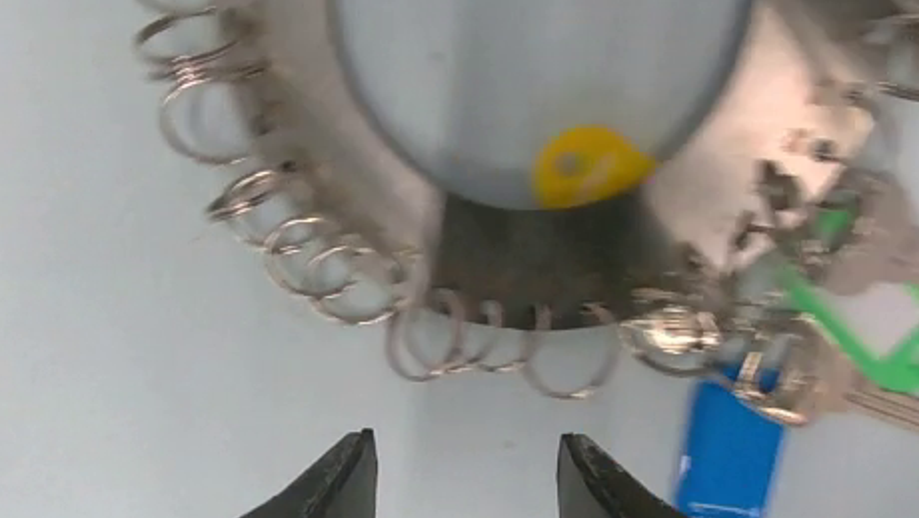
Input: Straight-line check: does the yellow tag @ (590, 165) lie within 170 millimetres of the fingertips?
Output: Yep
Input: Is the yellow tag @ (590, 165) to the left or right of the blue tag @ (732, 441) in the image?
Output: left
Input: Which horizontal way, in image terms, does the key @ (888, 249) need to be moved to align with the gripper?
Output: left
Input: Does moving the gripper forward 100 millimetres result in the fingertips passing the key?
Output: Yep
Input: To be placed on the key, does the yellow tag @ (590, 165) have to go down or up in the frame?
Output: down
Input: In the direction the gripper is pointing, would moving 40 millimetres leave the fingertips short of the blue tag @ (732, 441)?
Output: Nope
